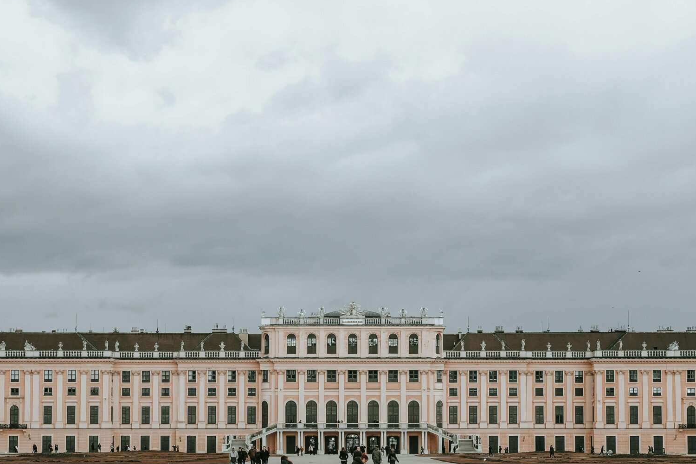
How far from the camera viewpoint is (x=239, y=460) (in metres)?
55.7

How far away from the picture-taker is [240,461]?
180ft

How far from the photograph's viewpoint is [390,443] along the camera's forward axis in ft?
203

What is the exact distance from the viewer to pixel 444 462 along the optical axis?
75102mm

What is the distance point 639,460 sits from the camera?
7500cm
